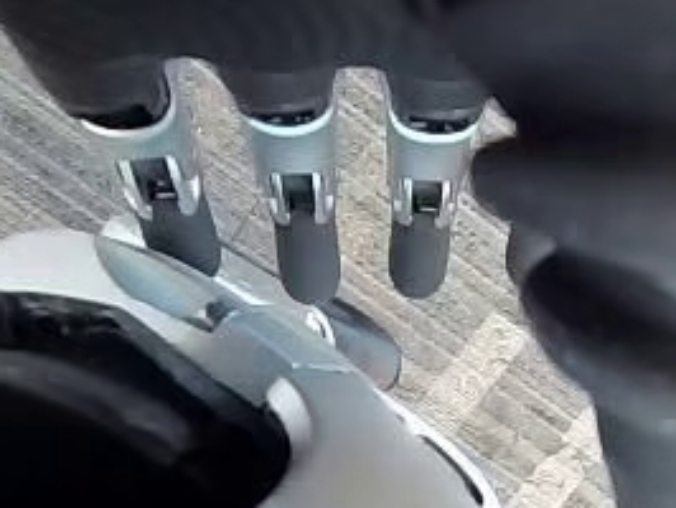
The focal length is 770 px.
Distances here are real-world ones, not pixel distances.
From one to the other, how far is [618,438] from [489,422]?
21.63 inches

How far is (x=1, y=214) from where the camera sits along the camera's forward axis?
0.720 m

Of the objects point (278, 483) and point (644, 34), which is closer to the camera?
point (644, 34)

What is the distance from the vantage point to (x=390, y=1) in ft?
0.231

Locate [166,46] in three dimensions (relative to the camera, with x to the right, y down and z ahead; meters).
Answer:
(-0.021, -0.026, 0.109)

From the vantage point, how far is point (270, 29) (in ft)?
0.309

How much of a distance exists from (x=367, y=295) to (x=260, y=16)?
1.782 ft

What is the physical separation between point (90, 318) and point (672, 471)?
71 mm

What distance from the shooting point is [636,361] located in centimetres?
6.9

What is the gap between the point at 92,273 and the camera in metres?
0.140

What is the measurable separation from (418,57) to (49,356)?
1.94 inches

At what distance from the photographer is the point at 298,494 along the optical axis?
3.61 inches

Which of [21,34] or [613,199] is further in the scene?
[21,34]

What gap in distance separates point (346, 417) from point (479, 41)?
77 mm

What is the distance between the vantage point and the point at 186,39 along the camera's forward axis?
0.104 meters

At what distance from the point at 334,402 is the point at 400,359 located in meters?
0.482

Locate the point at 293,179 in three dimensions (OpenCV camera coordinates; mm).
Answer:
(-10, -17, 194)

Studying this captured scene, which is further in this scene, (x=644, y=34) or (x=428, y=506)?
(x=428, y=506)

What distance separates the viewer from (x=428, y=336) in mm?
612

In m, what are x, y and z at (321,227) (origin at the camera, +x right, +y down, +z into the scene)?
(-0.004, -0.007, 0.218)

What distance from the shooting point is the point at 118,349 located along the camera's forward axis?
0.315 feet
